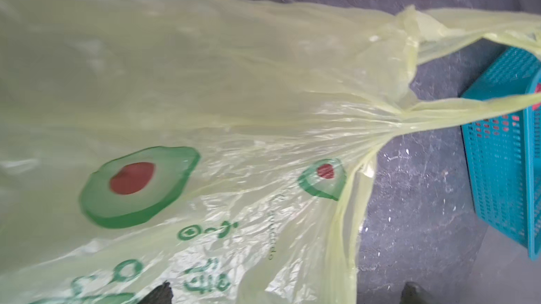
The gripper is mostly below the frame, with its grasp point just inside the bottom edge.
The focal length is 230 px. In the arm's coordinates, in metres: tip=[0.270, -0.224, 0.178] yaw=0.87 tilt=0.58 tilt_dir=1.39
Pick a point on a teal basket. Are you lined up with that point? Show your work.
Teal basket: pixel (530, 148)
Going straight down, the gripper lands at: (206, 193)
Error right in the picture ≈ 0.426 m
Error up in the picture ≈ 0.028 m
Picture right, in the arm's axes = (cos(yaw), sin(yaw)) = (cos(0.87), sin(0.87)) = (0.645, 0.764)
Picture up, in the arm's axes = (-sin(yaw), cos(yaw)) = (-0.764, 0.645)
Move = error right × picture right + error up × picture up = 0.426 × (0.645, 0.764) + 0.028 × (-0.764, 0.645) = (0.253, 0.344) m
Goal = tip + move = (0.270, -0.224) + (0.253, 0.344) = (0.523, 0.120) m
Distance to move = √(0.253² + 0.344²) = 0.427 m
Lined up (within 0.02 m)? 0.427 ≥ 0.02, so no
